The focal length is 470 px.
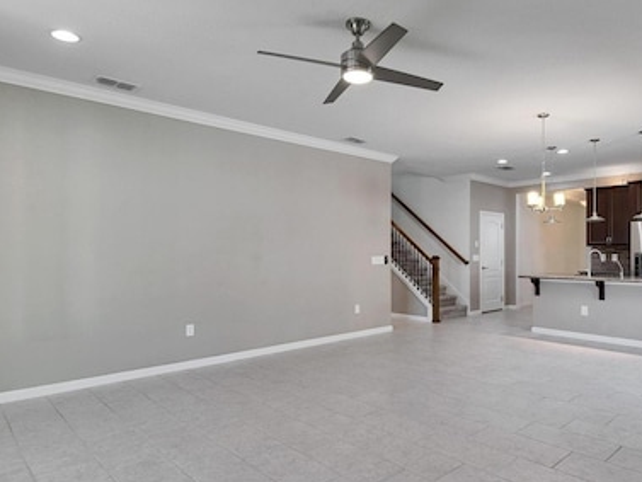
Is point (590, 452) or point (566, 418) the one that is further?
point (566, 418)

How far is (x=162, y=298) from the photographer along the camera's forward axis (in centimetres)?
531

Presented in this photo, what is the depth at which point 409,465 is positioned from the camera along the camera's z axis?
8.91 feet

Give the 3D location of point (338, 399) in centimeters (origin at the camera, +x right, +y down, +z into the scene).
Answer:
(17, 138, 406)

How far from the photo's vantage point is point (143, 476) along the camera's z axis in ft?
9.40

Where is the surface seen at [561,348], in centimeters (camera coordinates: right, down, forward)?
(310, 138, 558)

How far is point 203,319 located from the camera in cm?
557

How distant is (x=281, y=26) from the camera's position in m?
3.34

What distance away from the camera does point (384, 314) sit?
23.9 feet

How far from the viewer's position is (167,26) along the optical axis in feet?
11.4

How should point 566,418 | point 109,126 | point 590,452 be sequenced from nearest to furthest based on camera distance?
point 590,452
point 566,418
point 109,126

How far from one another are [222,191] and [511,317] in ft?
19.1

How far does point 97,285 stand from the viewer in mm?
4950

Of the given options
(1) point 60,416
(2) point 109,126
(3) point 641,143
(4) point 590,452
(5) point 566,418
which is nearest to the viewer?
(4) point 590,452

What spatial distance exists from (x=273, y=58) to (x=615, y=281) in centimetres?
507

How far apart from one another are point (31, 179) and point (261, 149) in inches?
94.3

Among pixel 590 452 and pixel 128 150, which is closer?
pixel 590 452

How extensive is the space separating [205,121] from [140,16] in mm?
2270

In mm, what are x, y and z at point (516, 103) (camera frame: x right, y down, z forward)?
(2034, -1423, 4607)

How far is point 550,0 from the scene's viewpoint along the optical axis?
2.72 meters

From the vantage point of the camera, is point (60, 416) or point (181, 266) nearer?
point (60, 416)

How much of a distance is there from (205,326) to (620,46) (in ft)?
16.0

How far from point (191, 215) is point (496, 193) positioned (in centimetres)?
672
